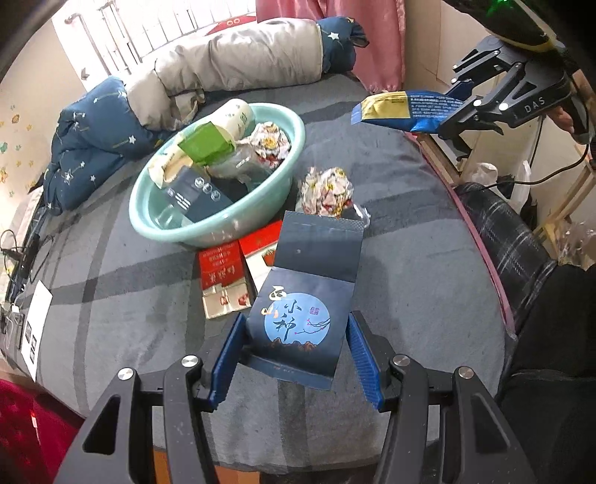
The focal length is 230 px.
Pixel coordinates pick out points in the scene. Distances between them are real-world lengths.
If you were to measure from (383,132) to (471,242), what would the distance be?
0.835ft

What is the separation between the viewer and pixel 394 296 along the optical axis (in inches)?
8.80

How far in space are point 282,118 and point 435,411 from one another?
416 mm

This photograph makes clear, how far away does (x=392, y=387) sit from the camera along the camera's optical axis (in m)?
0.07

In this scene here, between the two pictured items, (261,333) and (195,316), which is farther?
(195,316)

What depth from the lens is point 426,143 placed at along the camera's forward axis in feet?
3.60

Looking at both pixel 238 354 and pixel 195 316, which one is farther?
pixel 195 316

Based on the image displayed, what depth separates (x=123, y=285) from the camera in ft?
1.03

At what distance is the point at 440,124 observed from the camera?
134 millimetres

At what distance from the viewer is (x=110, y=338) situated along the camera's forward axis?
274 millimetres

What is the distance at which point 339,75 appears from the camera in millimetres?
527

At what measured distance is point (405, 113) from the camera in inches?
5.97

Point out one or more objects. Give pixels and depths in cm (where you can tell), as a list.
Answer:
- rolled grey duvet (237,59)
- crumpled wrapper (326,191): 24.6 cm
- teal basin (298,126): 25.4 cm
- starry blue quilt (89,141)
- dark blue box (301,316): 11.4 cm

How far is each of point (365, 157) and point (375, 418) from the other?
0.35 m

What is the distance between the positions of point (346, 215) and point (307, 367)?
21.1cm

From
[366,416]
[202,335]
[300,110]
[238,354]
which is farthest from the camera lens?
[300,110]

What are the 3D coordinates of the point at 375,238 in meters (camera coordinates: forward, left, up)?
(0.259, -0.097, 0.021)

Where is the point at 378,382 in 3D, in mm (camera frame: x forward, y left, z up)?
(68, -30, -45)
